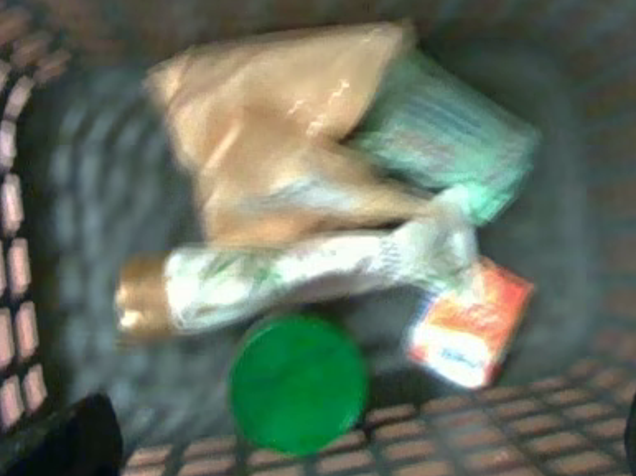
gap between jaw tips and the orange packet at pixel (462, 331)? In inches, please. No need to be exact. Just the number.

10

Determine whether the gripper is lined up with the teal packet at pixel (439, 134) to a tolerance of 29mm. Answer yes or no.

No

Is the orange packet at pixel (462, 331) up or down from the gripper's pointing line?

down

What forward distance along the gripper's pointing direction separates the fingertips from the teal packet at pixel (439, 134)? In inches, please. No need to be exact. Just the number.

10

